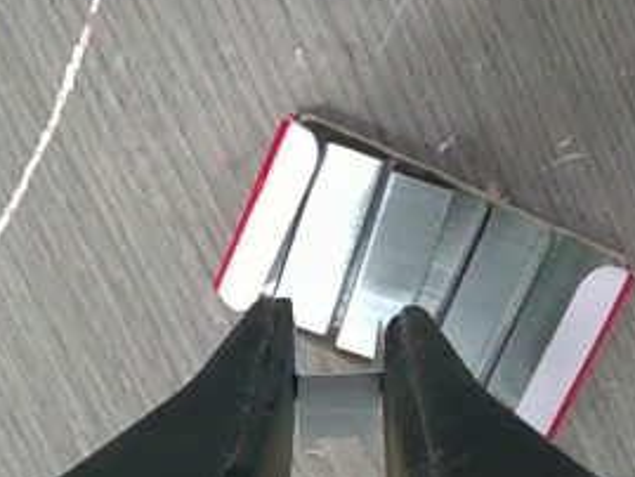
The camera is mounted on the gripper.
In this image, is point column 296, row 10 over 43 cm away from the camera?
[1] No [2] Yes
[1]
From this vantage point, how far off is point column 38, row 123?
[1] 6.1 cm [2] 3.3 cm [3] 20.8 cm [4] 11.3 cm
[3]
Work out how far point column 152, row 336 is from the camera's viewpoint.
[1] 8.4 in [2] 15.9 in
[1]
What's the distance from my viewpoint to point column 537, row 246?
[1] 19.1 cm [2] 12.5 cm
[1]
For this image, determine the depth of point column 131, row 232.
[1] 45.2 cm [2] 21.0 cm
[2]
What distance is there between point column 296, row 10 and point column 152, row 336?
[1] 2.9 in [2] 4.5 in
[1]
